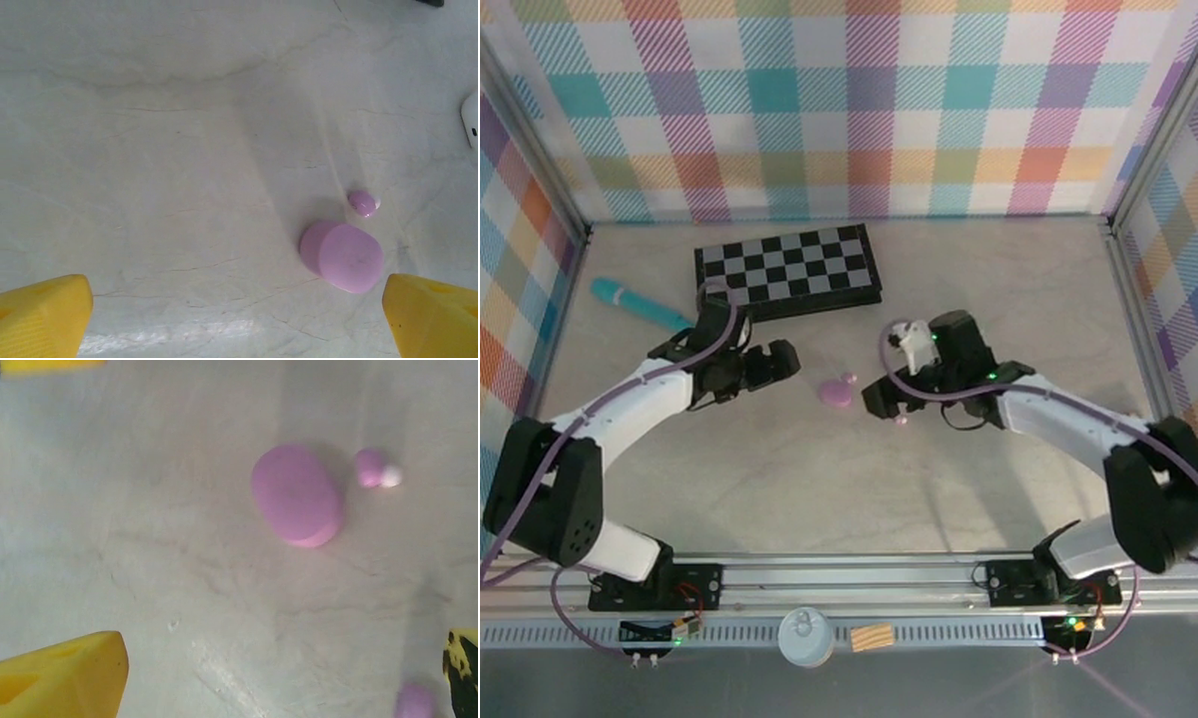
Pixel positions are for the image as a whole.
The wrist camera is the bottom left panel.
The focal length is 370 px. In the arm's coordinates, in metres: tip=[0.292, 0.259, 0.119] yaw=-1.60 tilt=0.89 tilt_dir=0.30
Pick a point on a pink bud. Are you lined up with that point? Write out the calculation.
Pink bud: at (370, 467)
Where the gripper would land if lowered straight down: (362, 650)
Error right in the image: about 0.015 m
Error up in the image: about 0.091 m
Image right, in the arm's axes = (cos(yaw), sin(yaw)) = (cos(-1.60), sin(-1.60)) = (-0.029, -1.000)
Image up, in the arm's axes = (-sin(yaw), cos(yaw)) = (1.000, -0.029)
Move = error right * image right + error up * image up = 0.015 * (-0.029, -1.000) + 0.091 * (1.000, -0.029) = (0.091, -0.018) m
Goal = tip + move = (0.292, 0.259) + (0.091, -0.018) = (0.383, 0.241) m
Distance to move = sqrt(0.091^2 + (-0.018)^2) = 0.093 m
Lined up (within 0.02 m)? 0.093 >= 0.02, so no
